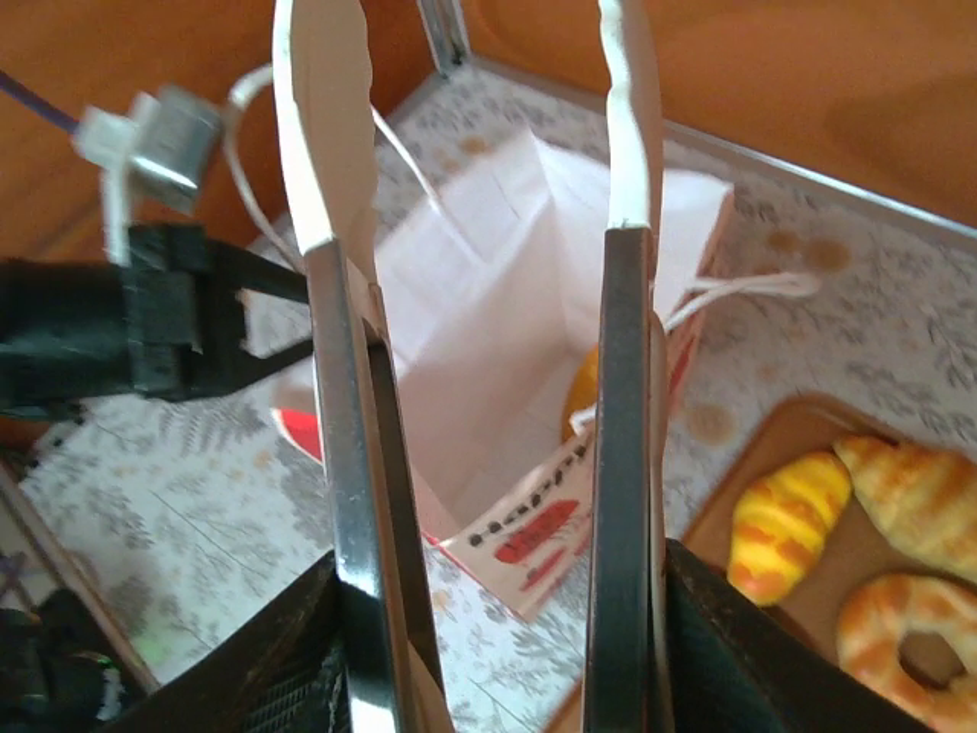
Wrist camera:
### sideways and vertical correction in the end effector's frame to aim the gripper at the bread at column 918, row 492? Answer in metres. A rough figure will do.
Shift 0.28 m right and 0.17 m down.

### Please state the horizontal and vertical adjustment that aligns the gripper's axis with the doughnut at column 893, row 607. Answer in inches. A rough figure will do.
Shift 10 in right and 9 in down.

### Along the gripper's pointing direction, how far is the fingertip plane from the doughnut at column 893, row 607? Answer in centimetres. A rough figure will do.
Approx. 20 cm.

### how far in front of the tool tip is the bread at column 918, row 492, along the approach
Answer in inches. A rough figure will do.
9 in in the pointing direction.

